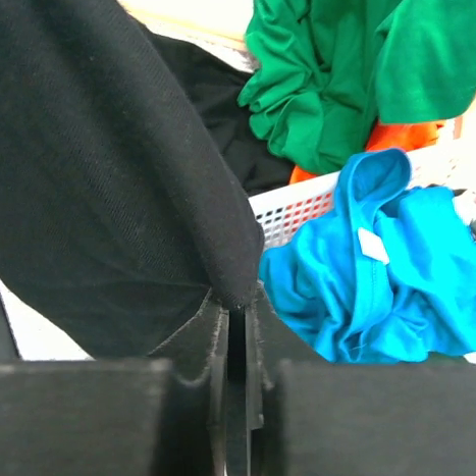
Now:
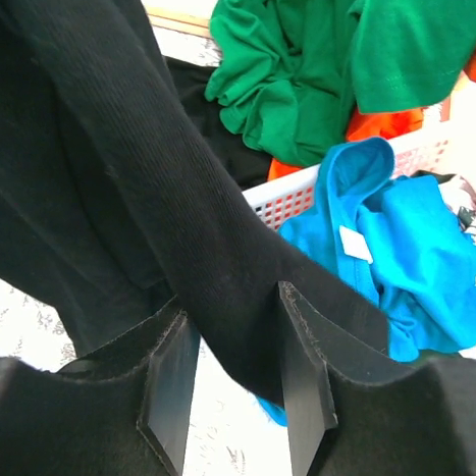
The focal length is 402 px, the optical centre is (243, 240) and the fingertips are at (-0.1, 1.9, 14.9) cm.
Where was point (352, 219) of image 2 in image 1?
[370, 223]
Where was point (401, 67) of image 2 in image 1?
[423, 82]
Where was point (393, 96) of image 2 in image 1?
[414, 108]
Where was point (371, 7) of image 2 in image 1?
[398, 26]
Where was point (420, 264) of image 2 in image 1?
[433, 268]
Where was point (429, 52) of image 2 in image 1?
[451, 69]
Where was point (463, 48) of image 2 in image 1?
out of view
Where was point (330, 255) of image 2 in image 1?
[348, 255]
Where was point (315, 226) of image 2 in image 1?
[335, 228]
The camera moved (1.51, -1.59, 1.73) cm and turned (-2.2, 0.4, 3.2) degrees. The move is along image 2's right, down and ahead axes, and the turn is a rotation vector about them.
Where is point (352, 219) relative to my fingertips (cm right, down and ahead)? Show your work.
Match in image 1: (370, 223)
Lens distortion: small
Without the rotation = (370, 223) rotated by (2.2, -0.4, -3.2) degrees = (366, 201)
Disparity in y = 201 - 219 = -18 px
Pixels from centre = 201 - 240 = -39 px
Depth = (focal length · move down - pixels from centre · move ahead) / disparity = (402 · (-1.59) - (-39) · 1.73) / (-18) = (-639.18 - (-67.47)) / (-18) = -571.71 / (-18) = 31.8 cm
Right of the camera = (x - centre x) · depth / focal length = (352 - 243) · 31.8 / 402 = 8.6 cm
Down from the camera = (y - centre y) · depth / focal length = (219 - 240) · 31.8 / 402 = -1.7 cm
Offset = (right, down, depth) - fingertips = (8.6, -1.7, 31.8) - (-0.1, 1.9, 14.9) = (8.7, -3.6, 16.9) cm
Would closing now pinch that exact spot? no
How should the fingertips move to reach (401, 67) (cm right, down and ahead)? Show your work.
Match in image 1: (423, 82)
Lens distortion: small
Without the rotation = (423, 82) rotated by (2.2, -0.4, -3.2) degrees = (413, 54)
Disparity in y = 54 - 67 = -13 px
Pixels from centre = 54 - 240 = -186 px
Depth = (focal length · move down - pixels from centre · move ahead) / disparity = (402 · (-1.59) - (-186) · 1.73) / (-13) = (-639.18 - (-321.78)) / (-13) = -317.4 / (-13) = 24.4 cm
Right of the camera = (x - centre x) · depth / focal length = (401 - 243) · 24.4 / 402 = 9.6 cm
Down from the camera = (y - centre y) · depth / focal length = (67 - 240) · 24.4 / 402 = -10.5 cm
Offset = (right, down, depth) - fingertips = (9.6, -10.5, 24.4) - (-0.1, 1.9, 14.9) = (9.7, -12.4, 9.5) cm
Would closing now pinch that exact spot? no
